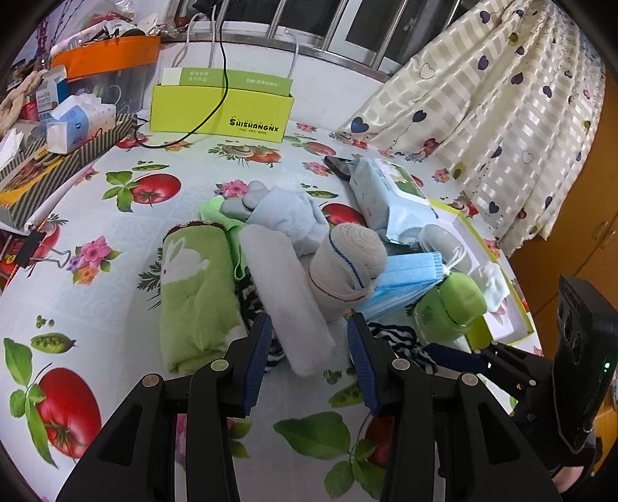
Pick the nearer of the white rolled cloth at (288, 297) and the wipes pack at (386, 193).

The white rolled cloth is closest.

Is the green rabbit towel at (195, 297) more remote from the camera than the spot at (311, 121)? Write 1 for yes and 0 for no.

0

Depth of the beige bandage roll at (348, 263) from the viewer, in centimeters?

I'd say 13.7cm.

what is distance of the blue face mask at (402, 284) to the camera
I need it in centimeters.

Depth: 18.3cm.

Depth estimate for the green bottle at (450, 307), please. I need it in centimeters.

Maybe 17.2cm.

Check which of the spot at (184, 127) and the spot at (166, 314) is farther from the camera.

The spot at (184, 127) is the more distant one.

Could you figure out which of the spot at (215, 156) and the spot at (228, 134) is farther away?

Looks like the spot at (228, 134).

